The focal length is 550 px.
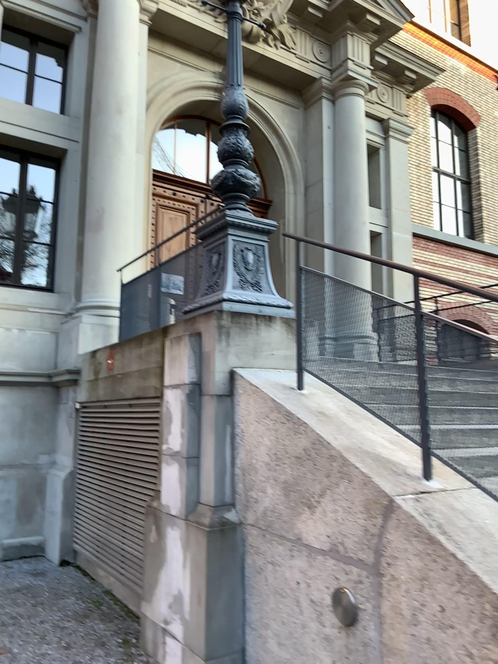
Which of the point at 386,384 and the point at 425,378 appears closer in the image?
the point at 425,378

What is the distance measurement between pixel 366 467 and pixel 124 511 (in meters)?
2.72

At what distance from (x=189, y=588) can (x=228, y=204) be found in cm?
260

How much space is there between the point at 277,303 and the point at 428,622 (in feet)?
7.21

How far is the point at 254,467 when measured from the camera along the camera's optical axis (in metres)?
3.26

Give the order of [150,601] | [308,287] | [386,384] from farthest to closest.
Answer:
[150,601] > [308,287] > [386,384]

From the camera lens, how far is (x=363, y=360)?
3.00m

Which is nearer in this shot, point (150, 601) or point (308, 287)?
point (308, 287)

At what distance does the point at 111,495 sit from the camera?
4852 millimetres

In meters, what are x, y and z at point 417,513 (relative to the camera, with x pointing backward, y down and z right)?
(-2.21, 0.76, 0.68)

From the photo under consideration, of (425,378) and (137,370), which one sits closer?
(425,378)

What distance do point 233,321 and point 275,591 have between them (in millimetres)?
1657

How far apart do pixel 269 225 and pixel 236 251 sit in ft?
1.16

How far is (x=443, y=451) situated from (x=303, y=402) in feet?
3.02

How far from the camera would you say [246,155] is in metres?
4.25

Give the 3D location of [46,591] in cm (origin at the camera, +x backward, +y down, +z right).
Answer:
(-468, 227, -171)

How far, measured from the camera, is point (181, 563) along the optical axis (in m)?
3.36

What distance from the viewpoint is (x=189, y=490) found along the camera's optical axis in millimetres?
3488

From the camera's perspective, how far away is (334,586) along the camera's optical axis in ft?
8.55

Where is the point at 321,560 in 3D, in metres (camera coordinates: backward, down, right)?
(-2.71, 1.16, 0.36)

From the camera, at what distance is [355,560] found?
2.50 m

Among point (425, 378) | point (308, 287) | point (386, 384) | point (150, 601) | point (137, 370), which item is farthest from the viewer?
point (137, 370)

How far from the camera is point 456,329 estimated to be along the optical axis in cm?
244
